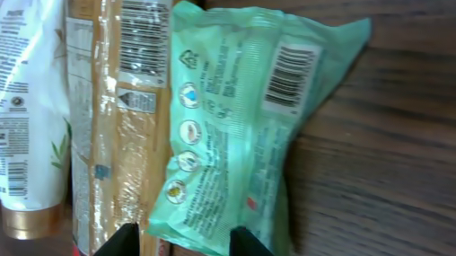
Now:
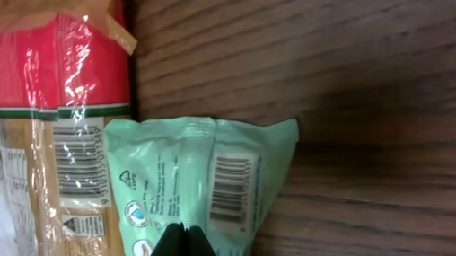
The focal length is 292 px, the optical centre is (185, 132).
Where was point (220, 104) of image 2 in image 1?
[291, 0]
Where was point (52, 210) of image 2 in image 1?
[110, 83]
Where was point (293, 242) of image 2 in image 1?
[330, 145]
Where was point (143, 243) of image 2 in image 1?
[190, 124]
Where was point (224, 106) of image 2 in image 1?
[295, 2]
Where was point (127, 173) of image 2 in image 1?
[189, 53]
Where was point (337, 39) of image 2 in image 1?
out of view
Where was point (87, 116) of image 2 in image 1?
out of view
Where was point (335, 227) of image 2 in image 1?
[376, 134]
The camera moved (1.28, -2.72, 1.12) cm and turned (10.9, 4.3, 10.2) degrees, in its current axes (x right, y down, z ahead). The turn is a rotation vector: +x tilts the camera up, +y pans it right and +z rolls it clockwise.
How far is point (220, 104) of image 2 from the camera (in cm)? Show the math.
Match in image 1: (291, 0)
Lens distortion: small
Without the rotation = (291, 0) rotated by (-10.9, -4.3, -10.2) degrees = (243, 51)
Parallax in y = 51 − 104 = -53 px
Pixels from centre = 51 − 132 = -81 px
Depth = (focal length × move down − pixels from centre × move ahead) ÷ parallax = (292 × (-2.72) − (-81) × 1.12) ÷ (-53) = (-794.24 − (-90.72)) ÷ (-53) = -703.52 ÷ (-53) = 13.3 cm
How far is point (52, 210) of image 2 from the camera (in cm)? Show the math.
Match in image 1: (110, 83)
Lens distortion: small
Without the rotation = (110, 83) rotated by (-10.9, -4.3, -10.2) degrees = (84, 154)
Parallax in y = 154 − 210 = -56 px
Pixels from centre = 154 − 132 = 22 px
Depth = (focal length × move down − pixels from centre × move ahead) ÷ parallax = (292 × (-2.72) − 22 × 1.12) ÷ (-56) = (-794.24 − 24.64) ÷ (-56) = -818.88 ÷ (-56) = 14.6 cm
